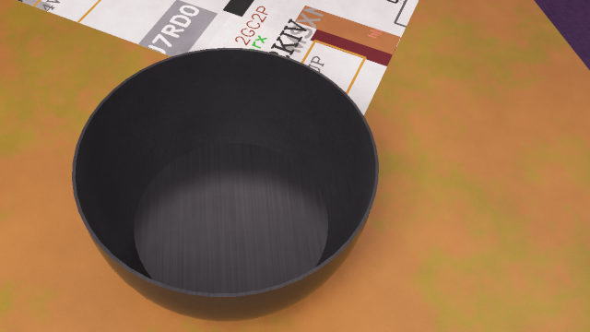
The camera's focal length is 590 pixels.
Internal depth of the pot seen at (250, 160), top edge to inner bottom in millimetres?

about 62 mm

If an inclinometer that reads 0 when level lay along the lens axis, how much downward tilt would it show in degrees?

about 55 deg

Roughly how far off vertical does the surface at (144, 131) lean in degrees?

about 17 deg

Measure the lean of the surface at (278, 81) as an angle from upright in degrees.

about 5 deg

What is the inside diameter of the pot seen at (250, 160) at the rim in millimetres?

about 141 mm

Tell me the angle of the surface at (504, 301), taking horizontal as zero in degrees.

about 0 deg

